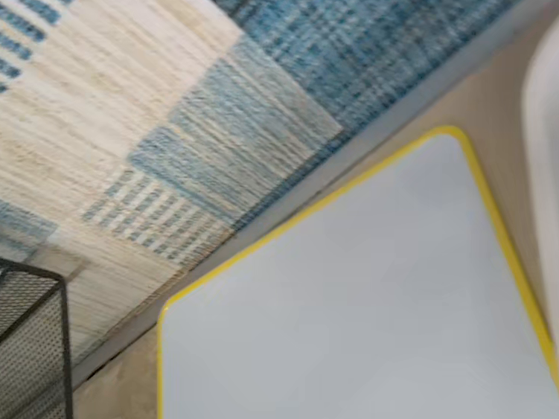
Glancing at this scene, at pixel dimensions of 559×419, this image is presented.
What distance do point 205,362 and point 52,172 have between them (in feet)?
0.575

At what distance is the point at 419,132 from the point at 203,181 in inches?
6.91

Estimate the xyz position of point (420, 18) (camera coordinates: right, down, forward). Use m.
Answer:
(0.099, -0.122, 0.350)

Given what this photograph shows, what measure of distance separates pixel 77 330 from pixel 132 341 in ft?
0.242

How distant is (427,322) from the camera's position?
0.285 meters

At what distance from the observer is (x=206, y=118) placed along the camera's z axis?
375mm

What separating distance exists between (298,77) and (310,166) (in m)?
0.080

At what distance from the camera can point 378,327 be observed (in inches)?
12.05

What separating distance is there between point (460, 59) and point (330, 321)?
0.196m

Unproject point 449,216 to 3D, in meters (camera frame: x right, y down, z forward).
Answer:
(0.106, 0.005, 0.302)

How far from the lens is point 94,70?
334 millimetres

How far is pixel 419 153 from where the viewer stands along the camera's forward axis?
0.335 metres

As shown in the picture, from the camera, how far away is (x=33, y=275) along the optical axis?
41.0 centimetres

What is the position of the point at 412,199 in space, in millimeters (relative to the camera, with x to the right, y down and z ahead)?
(88, -5, 325)

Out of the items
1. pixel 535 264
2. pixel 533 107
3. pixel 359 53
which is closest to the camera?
pixel 533 107

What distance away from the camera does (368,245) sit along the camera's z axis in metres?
0.335

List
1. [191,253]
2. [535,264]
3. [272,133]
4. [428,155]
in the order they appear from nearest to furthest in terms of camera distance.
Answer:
[535,264] → [428,155] → [272,133] → [191,253]

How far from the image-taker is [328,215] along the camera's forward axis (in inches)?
14.46

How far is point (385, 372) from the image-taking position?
29.1cm

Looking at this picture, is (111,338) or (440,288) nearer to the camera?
(440,288)

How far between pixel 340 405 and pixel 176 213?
0.211m

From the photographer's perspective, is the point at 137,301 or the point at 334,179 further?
the point at 137,301

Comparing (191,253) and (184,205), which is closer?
(184,205)
